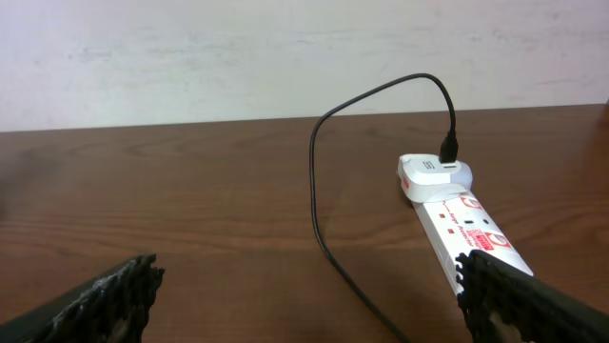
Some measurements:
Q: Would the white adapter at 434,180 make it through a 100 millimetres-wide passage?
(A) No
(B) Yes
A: B
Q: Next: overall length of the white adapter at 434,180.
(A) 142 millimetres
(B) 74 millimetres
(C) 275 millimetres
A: B
